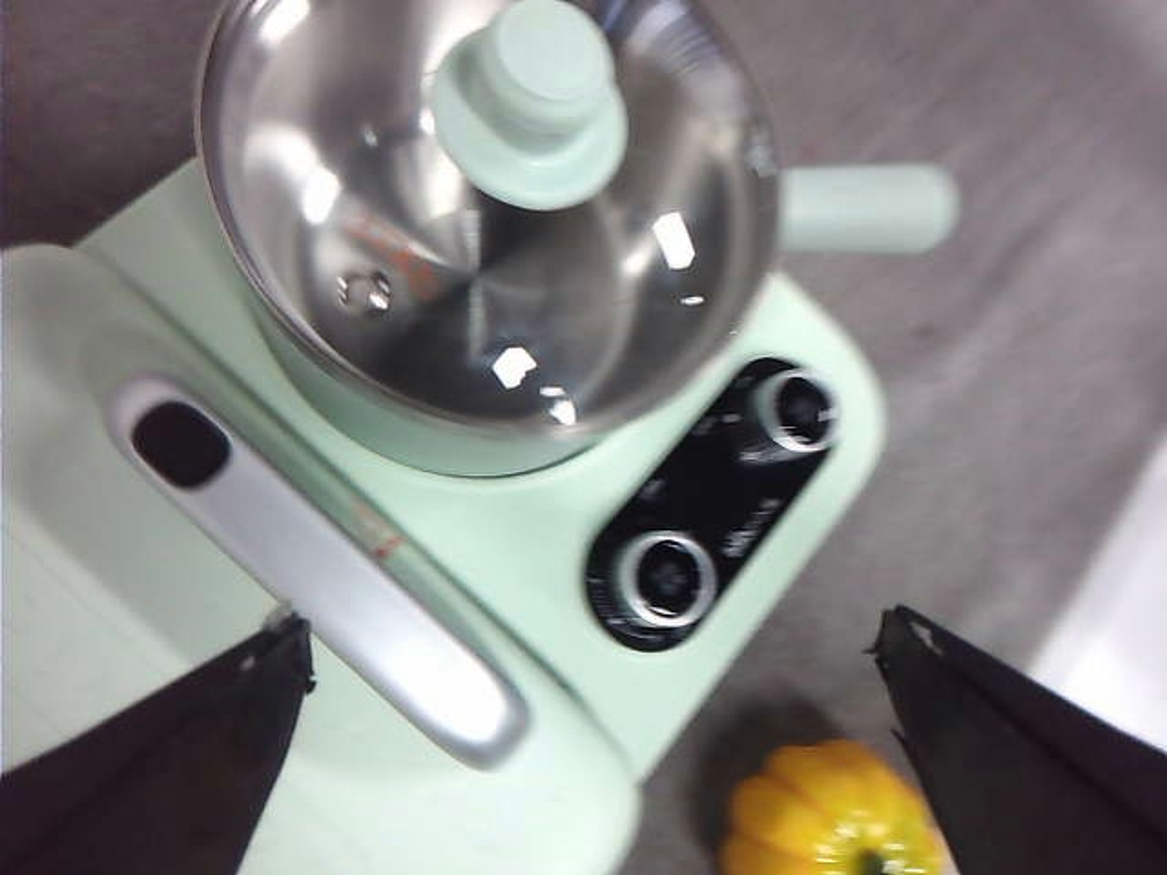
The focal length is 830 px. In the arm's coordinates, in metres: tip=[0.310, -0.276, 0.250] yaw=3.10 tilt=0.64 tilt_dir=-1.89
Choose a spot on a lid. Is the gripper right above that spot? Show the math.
Lid: pixel (484, 199)
Where the gripper would land: (512, 647)
Gap right in the picture ≈ -0.017 m
Gap up in the picture ≈ 0.110 m
Picture right, in the arm's axes = (cos(yaw), sin(yaw)) = (cos(3.10), sin(3.10)) = (-0.999, 0.042)
Picture up, in the arm's axes = (-sin(yaw), cos(yaw)) = (-0.042, -0.999)
Move = gap right × picture right + gap up × picture up = -0.017 × (-0.999, 0.042) + 0.110 × (-0.042, -0.999) = (0.012, -0.111) m
Target = tip + move = (0.310, -0.276) + (0.012, -0.111) = (0.322, -0.387) m
Length of the move = √(0.012² + (-0.111)²) = 0.112 m
Lined up (within 0.02 m)? 0.112 ≥ 0.02, so no
